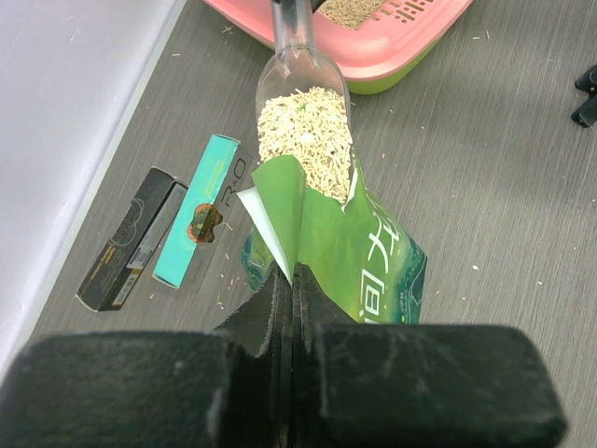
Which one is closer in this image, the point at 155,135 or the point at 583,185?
the point at 583,185

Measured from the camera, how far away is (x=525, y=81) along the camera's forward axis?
41.8 centimetres

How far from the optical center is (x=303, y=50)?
0.223 metres

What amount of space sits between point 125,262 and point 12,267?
19.5 centimetres

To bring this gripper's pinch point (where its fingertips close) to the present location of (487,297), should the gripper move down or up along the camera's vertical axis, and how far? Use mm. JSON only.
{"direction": "down", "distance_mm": 56}

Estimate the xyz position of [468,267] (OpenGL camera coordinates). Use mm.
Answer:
(181, -44, -389)

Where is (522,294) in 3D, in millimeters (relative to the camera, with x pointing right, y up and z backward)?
(228, -70, -371)

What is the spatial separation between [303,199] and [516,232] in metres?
0.314

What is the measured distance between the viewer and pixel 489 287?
1.245ft

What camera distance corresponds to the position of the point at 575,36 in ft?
1.364

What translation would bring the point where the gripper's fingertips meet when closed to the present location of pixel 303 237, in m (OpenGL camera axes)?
(0.005, 0.013, -0.019)

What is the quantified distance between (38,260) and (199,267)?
0.899ft

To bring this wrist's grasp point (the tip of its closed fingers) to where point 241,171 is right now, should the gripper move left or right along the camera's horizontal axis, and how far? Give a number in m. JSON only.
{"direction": "left", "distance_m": 0.070}

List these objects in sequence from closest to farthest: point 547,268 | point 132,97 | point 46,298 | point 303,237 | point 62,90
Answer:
point 303,237 < point 547,268 < point 62,90 < point 46,298 < point 132,97

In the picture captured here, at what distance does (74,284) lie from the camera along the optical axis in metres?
0.507

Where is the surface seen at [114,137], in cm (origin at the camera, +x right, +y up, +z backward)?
(-28.0, 13.3, -54.9)

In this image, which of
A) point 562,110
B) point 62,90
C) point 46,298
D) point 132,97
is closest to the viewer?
point 562,110

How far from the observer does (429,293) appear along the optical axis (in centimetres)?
39.2

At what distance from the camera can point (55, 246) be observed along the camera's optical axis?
0.536 metres

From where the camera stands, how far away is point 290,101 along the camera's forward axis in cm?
22.0

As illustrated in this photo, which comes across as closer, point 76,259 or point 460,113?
point 460,113

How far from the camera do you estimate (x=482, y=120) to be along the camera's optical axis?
419 millimetres

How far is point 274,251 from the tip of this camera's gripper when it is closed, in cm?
1.4

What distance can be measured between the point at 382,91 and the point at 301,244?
0.356 meters

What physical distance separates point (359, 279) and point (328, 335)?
0.620 ft

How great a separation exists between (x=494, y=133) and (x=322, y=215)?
0.325 metres

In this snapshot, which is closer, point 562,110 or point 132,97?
point 562,110
